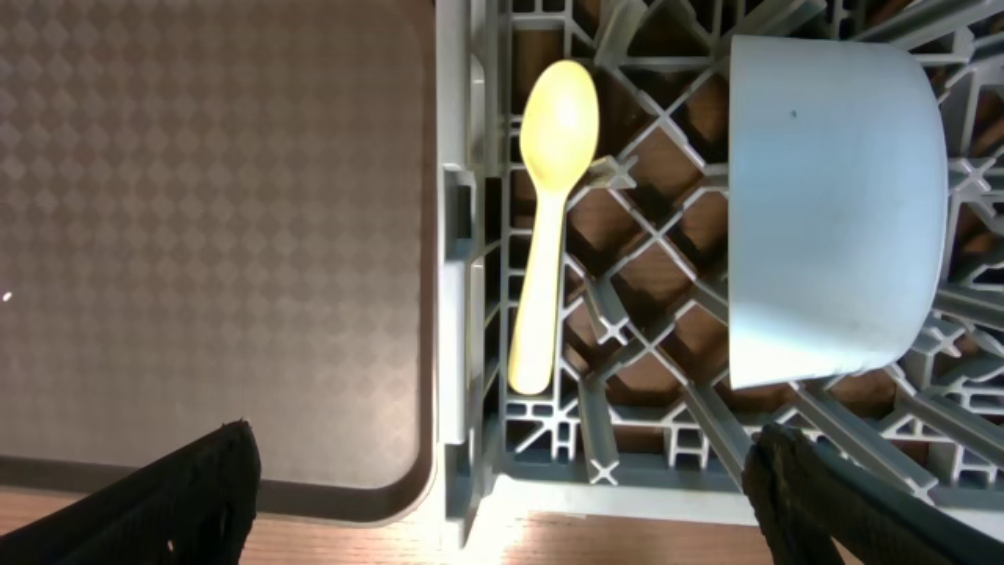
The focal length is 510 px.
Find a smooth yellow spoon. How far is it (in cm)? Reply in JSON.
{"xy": [559, 134], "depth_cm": 21.1}
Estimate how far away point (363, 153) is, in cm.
26.2
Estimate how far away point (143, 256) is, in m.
0.285
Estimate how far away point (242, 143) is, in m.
0.267
